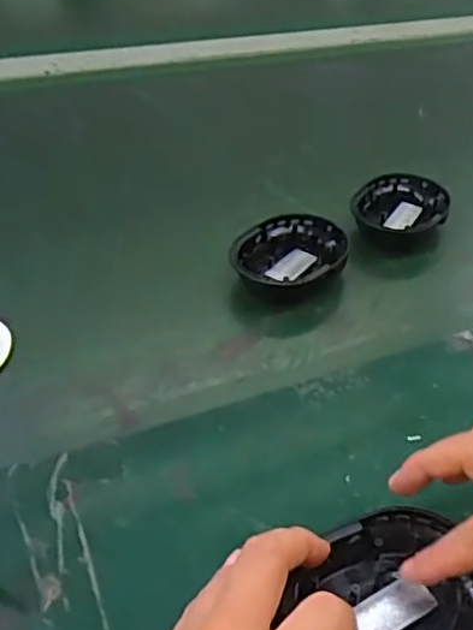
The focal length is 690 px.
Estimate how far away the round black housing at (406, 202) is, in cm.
57.0
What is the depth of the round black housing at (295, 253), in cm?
50.8
